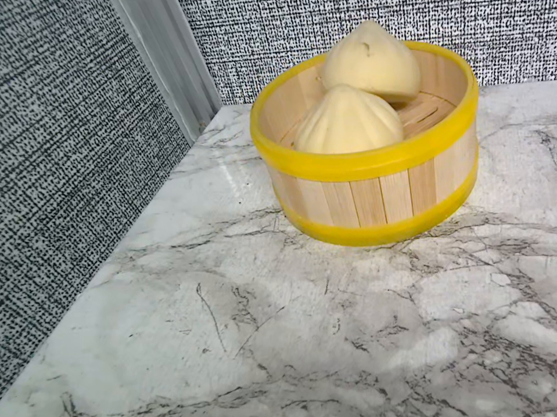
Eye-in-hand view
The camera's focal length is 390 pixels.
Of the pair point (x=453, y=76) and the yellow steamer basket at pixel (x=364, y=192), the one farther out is point (x=453, y=76).
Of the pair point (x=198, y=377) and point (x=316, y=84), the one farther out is point (x=316, y=84).
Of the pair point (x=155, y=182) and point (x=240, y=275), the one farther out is point (x=155, y=182).
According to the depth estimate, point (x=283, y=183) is 25.2 centimeters from the camera.
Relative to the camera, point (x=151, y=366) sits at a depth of 23.1 centimeters.
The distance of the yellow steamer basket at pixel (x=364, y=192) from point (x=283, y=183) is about 5.5 centimeters.
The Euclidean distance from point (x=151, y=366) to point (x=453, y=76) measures 25.5 centimeters.
